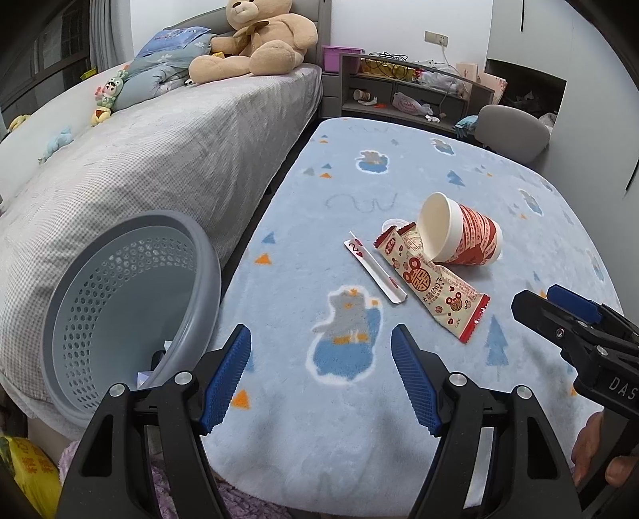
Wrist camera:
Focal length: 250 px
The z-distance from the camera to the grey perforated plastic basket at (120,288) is 28.2 cm.
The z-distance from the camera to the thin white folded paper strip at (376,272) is 22.7 cm.
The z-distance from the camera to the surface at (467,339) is 18.4 cm.
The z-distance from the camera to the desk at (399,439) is 14.0 cm.
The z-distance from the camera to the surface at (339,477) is 12.3 cm.
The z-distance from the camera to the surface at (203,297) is 17.7 cm.
